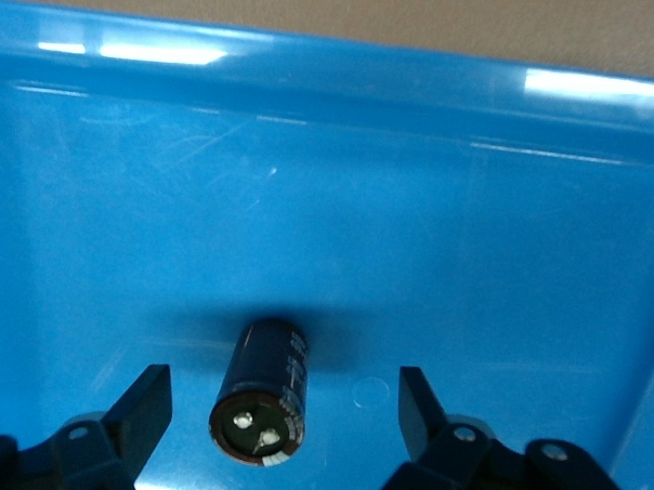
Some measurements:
Q1. How far away from the fingertips is the capacitor at [261, 394], in centimetres? Leave out the unit.
A1. 4.2

